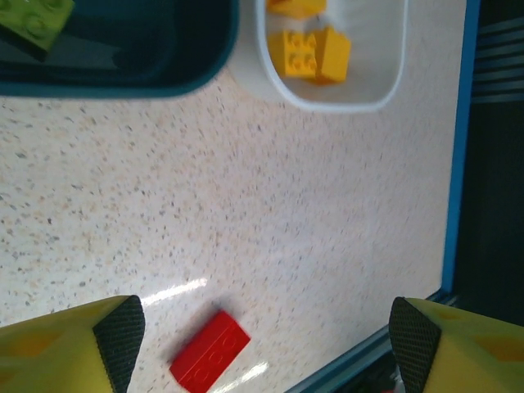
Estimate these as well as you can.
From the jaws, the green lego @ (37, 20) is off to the left as seen in the photo.
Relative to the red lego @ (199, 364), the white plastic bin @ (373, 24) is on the right in the image.
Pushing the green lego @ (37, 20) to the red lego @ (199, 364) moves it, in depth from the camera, farther
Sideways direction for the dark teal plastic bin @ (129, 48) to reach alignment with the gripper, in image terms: right.
